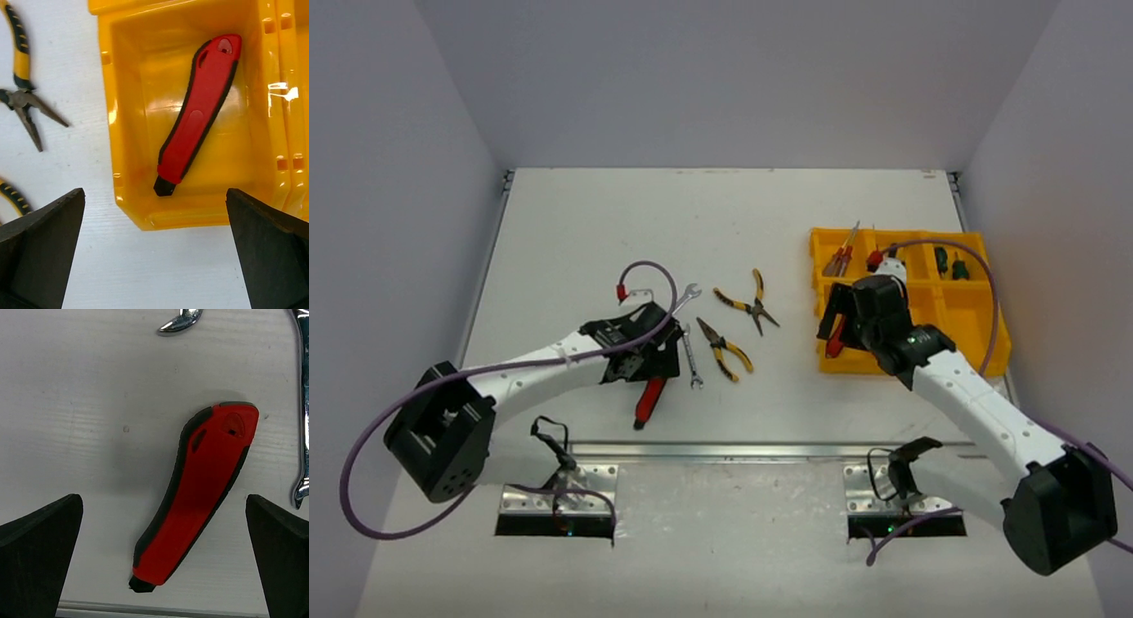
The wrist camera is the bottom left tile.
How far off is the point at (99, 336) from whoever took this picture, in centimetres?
15.8
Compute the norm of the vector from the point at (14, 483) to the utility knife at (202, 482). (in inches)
4.9
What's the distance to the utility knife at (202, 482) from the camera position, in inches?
6.5
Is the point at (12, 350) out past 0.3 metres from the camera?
no
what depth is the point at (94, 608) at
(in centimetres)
23.2
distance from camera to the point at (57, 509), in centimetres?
12.3
